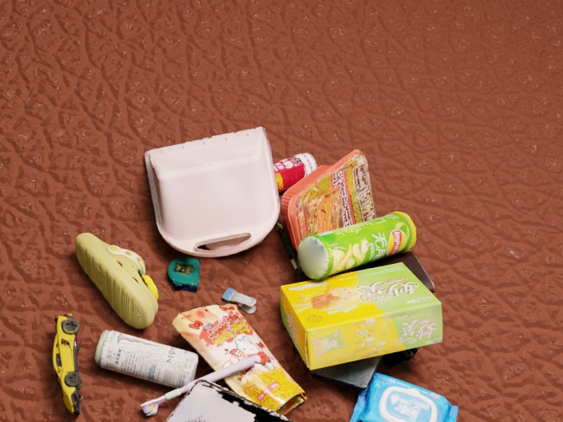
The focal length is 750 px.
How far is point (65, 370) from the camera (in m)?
1.07
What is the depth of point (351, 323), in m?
1.11
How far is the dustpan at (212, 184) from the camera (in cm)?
127.3
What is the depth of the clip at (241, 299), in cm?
121.4
